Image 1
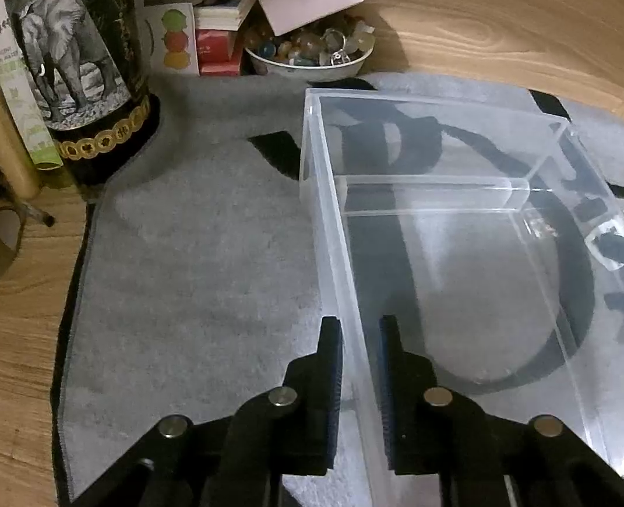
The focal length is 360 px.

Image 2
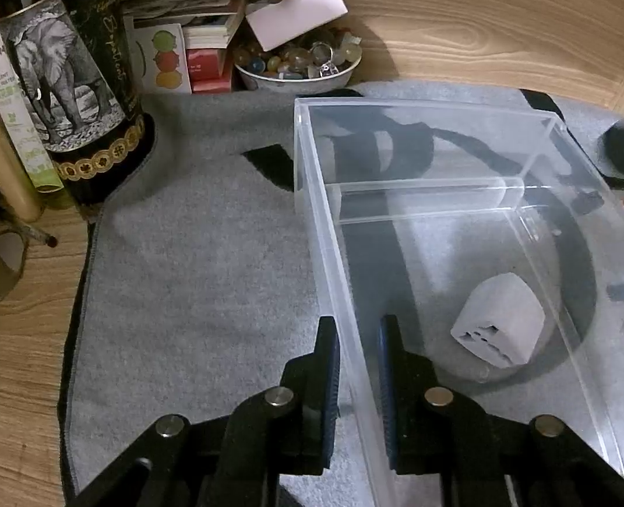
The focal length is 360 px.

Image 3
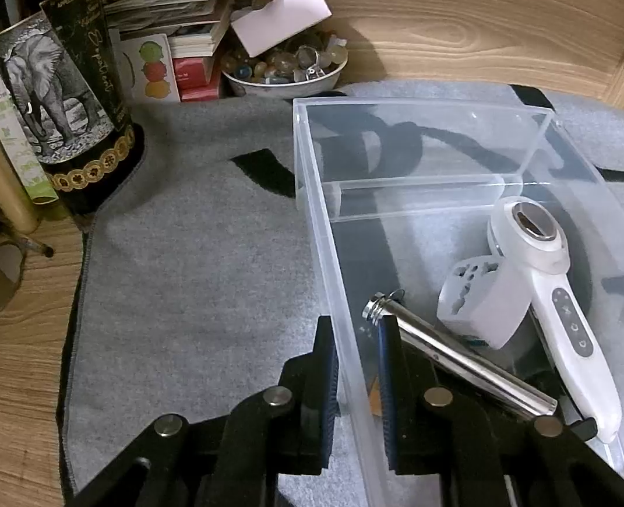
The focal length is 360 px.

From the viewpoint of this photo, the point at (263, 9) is 220 millimetres away.
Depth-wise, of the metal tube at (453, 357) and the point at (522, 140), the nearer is the metal tube at (453, 357).
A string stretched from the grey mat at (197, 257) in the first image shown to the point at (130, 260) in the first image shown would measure 40 millimetres.
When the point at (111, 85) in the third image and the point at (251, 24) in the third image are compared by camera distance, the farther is the point at (251, 24) in the third image.
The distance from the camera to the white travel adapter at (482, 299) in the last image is 143 millimetres.
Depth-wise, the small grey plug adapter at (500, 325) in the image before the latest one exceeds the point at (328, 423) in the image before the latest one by 63 millimetres.
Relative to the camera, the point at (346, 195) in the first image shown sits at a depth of 208 millimetres.
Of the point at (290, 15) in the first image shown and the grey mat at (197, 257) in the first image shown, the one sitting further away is the point at (290, 15) in the first image shown.
